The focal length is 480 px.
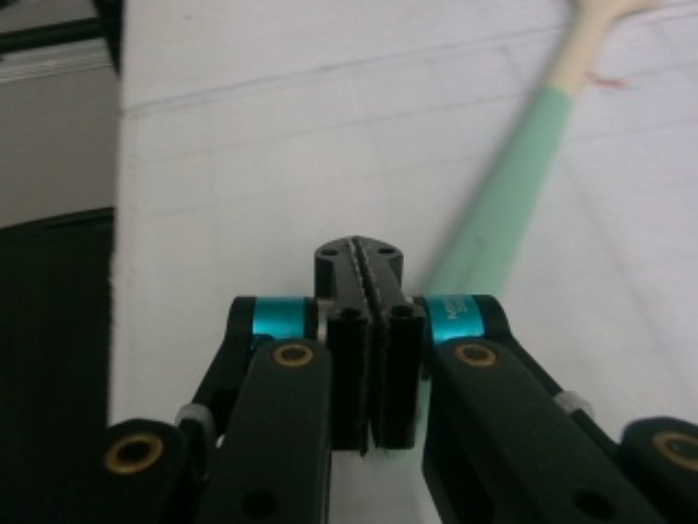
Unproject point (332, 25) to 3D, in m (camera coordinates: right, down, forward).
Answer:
(-0.006, -0.081, 0.161)

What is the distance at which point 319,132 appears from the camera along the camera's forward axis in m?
0.139

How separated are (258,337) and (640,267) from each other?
0.310 feet

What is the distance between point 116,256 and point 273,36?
92 millimetres

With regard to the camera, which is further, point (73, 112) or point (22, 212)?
point (73, 112)

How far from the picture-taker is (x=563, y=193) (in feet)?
0.426

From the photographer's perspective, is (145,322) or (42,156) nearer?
(145,322)

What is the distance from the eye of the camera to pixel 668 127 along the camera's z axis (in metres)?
0.140

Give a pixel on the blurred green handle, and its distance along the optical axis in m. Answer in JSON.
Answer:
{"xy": [498, 206], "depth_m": 0.128}

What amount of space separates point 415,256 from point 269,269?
37mm

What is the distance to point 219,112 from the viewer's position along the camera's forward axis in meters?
0.143

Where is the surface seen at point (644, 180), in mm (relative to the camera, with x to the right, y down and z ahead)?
(77, -22, 132)

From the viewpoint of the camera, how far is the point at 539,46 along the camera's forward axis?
15.6 centimetres

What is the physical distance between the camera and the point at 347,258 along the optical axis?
9.3 cm

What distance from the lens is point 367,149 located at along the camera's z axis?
0.448 ft

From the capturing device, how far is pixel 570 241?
0.123 metres

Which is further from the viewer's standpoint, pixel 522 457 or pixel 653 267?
pixel 653 267

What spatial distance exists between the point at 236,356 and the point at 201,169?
7.5 centimetres
